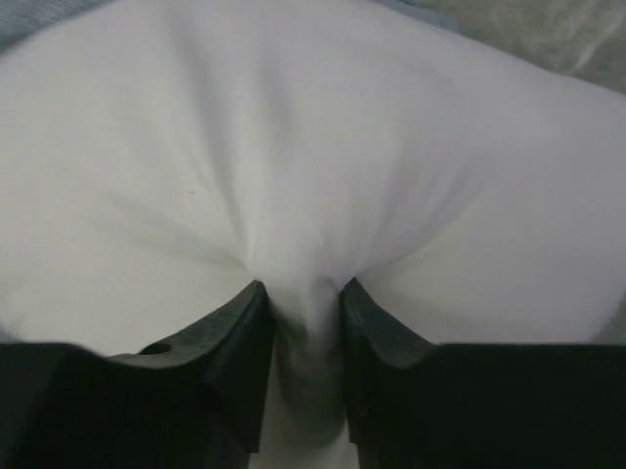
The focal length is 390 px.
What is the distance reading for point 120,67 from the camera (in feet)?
0.70

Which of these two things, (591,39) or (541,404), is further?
(591,39)

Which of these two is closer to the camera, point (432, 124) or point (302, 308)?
point (302, 308)

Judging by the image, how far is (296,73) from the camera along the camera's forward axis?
7.83 inches

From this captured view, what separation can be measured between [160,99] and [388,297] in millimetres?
156

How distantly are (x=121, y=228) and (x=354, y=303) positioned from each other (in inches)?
5.86

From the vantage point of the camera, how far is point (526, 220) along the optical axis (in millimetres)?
207

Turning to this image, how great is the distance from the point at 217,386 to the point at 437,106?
0.18 metres

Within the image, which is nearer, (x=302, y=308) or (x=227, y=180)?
(x=302, y=308)

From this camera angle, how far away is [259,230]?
160 mm

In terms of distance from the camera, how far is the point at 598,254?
0.697 feet

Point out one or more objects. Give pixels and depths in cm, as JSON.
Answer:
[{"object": "pillow", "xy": [313, 148], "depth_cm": 17.8}]

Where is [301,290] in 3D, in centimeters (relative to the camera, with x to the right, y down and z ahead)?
(-0.6, 1.9, 12.6)

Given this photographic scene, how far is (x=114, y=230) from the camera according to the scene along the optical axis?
0.661ft

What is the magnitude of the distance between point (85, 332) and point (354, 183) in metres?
0.16

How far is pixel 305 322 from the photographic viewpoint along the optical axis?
0.12 m

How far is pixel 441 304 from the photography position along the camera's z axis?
0.20 m

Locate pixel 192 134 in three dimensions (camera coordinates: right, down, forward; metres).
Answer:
(-0.063, -0.048, 0.188)
